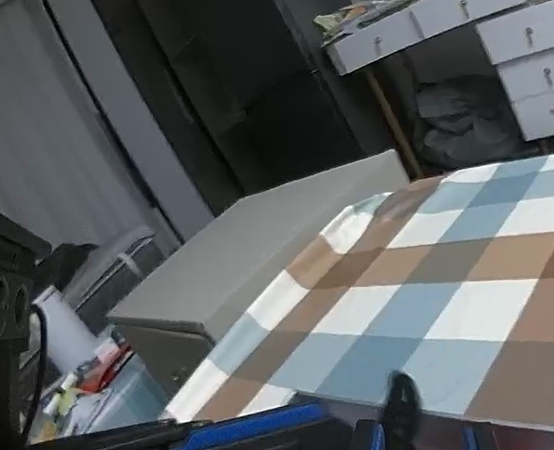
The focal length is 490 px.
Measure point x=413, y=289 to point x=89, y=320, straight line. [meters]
1.480 m
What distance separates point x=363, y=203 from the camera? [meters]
0.586 m
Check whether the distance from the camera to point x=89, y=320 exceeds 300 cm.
no
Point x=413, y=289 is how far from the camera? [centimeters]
37.8 cm
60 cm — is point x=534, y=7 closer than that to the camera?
no
